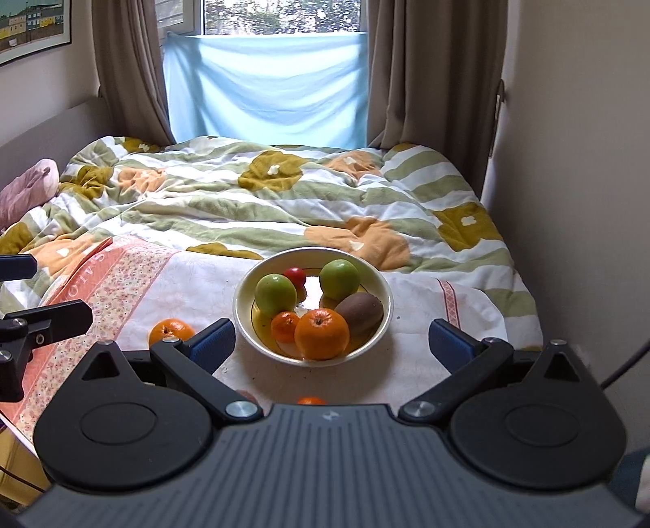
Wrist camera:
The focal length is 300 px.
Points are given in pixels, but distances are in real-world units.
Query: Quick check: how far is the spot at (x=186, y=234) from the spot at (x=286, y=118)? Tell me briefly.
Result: Just about 93 cm.
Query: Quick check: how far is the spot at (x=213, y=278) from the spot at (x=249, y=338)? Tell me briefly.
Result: Just about 16 cm.
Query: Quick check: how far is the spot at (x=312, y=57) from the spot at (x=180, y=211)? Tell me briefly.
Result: Just about 100 cm.
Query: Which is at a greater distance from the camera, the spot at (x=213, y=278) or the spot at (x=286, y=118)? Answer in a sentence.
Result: The spot at (x=286, y=118) is further.
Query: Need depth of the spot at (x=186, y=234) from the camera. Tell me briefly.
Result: Somewhere near 84 cm.
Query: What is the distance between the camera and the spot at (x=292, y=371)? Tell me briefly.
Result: Looks like 32 cm.
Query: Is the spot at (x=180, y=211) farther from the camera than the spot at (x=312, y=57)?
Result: No
